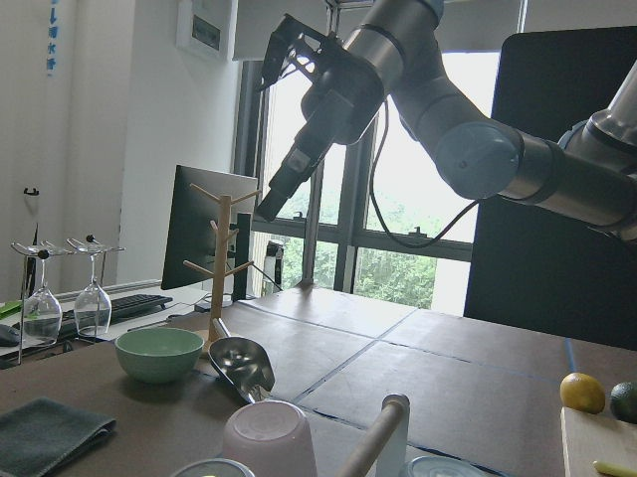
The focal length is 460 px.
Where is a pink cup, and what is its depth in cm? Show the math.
Position in the image: (266, 434)
Edges: (223, 438), (311, 438)
Size in the image = 311 − 223 = 88 px
Real size ≈ 5.8 cm
Depth = focal length × real size ÷ size in the image = 460 × 5.8 ÷ 88 = 30.3 cm
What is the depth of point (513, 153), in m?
0.475
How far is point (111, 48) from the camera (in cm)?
229.0
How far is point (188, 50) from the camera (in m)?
2.624
